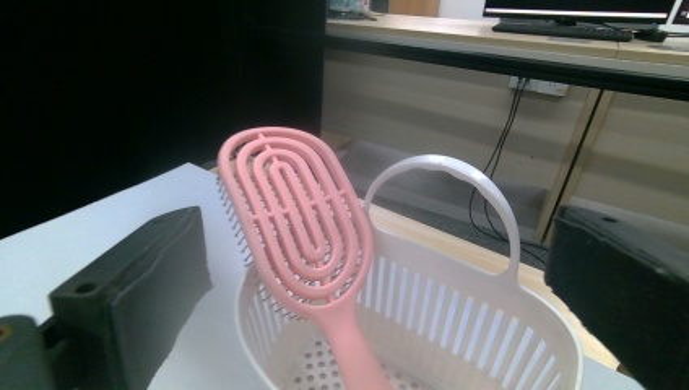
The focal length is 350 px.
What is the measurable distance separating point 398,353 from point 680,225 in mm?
1332

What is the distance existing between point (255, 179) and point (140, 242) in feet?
0.441

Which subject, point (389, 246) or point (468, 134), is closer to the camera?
point (389, 246)

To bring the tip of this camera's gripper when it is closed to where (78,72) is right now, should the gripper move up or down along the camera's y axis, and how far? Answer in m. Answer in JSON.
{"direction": "up", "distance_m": 0.276}

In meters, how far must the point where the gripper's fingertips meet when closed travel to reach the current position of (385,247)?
0.114

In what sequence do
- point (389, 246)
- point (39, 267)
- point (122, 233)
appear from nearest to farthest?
1. point (389, 246)
2. point (39, 267)
3. point (122, 233)

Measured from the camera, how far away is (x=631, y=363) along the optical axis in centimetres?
6.9

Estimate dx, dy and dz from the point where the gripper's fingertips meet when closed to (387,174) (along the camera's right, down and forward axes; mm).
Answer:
(15, -17, 83)

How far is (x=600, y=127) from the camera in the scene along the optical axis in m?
1.114

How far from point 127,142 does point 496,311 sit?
98.3cm

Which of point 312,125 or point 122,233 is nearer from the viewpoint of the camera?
point 122,233

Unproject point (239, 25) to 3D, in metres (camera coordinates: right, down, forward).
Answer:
(-0.346, -0.561, 1.165)

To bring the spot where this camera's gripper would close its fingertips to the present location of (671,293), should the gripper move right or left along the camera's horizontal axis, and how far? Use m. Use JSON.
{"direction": "right", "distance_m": 0.048}

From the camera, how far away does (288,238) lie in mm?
188

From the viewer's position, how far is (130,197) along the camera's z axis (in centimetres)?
43.6

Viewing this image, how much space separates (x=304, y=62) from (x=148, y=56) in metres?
0.490

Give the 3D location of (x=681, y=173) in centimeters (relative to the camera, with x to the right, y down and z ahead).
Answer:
(100.4, -6.3, 104.4)

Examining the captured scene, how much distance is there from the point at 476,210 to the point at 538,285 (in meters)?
1.219

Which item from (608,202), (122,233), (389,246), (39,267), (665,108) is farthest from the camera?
(608,202)

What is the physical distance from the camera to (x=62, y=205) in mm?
799

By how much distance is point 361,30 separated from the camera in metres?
1.356

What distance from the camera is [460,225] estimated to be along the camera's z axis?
145.8cm

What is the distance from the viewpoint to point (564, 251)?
0.273 ft

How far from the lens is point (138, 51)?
2.907ft

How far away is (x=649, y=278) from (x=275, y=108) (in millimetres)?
1324

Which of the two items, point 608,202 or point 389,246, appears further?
point 608,202

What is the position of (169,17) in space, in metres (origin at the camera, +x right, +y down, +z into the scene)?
(-0.470, -0.479, 0.946)
